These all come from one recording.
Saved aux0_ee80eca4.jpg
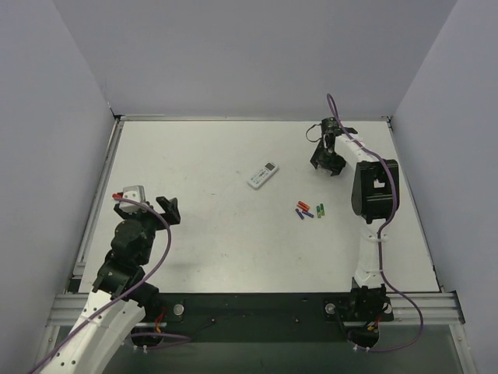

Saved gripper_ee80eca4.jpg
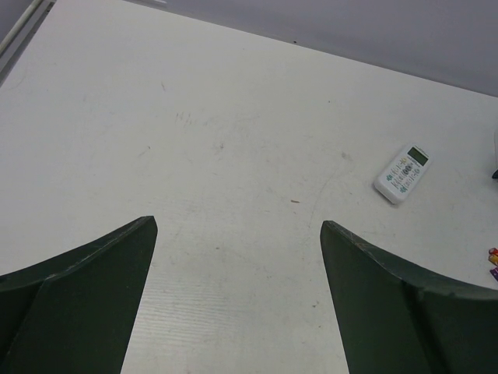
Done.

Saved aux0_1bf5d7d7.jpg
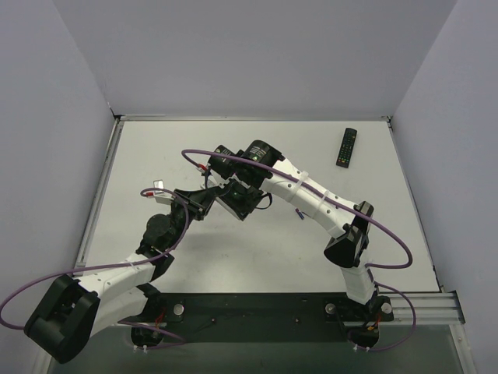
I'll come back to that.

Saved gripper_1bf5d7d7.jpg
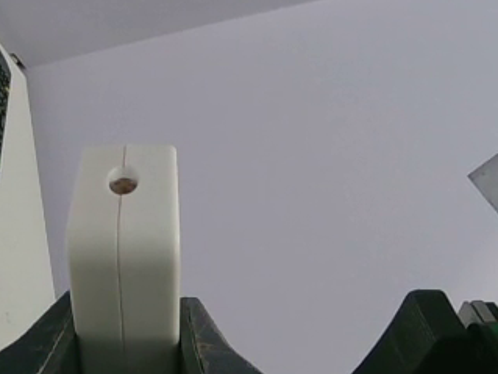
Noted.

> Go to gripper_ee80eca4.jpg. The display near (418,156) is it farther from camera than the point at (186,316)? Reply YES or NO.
YES
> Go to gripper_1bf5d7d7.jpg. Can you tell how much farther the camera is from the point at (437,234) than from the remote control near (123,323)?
747 mm
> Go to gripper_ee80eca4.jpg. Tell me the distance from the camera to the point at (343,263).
114 mm
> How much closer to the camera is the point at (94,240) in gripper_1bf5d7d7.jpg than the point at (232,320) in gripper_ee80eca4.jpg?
212 mm
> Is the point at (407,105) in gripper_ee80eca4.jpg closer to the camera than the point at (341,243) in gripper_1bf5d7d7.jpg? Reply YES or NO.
YES
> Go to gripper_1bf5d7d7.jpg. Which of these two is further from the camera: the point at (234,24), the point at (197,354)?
the point at (234,24)
